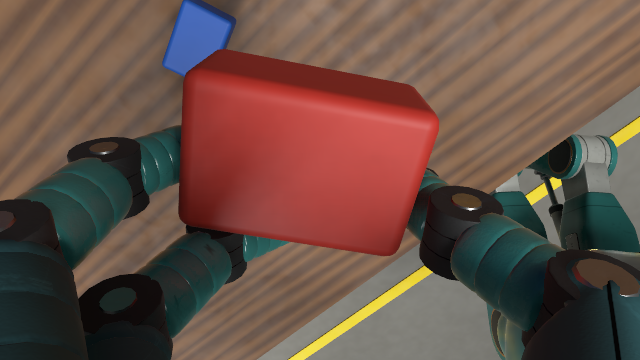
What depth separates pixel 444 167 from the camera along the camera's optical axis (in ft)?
1.423

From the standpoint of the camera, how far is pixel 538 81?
393 millimetres

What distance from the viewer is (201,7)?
0.324 meters

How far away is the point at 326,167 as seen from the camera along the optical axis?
0.318 ft

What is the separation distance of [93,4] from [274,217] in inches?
13.53

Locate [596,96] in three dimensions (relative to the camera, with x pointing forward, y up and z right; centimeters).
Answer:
(40.3, 8.3, 27.3)

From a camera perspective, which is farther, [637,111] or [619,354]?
[637,111]

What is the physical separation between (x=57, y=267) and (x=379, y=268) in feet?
1.491

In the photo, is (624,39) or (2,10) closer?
(2,10)

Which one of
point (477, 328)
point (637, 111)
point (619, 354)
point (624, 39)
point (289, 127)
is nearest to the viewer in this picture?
point (619, 354)

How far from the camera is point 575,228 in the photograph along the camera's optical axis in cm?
84.4

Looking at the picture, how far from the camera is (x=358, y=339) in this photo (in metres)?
1.775

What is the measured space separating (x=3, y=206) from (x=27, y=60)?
0.376 metres

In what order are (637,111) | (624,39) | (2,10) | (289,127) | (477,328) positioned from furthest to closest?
1. (477,328)
2. (637,111)
3. (624,39)
4. (2,10)
5. (289,127)

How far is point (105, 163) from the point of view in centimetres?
9.3

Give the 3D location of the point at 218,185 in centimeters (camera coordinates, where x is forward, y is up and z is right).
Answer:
(9.9, -0.1, -2.5)

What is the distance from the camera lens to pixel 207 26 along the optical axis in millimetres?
329

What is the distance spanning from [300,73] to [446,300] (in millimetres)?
1750

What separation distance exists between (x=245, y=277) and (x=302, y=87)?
0.435 m

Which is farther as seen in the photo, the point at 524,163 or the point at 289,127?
the point at 524,163

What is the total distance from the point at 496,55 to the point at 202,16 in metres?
0.265

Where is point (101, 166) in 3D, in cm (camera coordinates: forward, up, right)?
(9.1, 0.3, -4.9)

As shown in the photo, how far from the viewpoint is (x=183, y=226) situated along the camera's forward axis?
17.98 inches
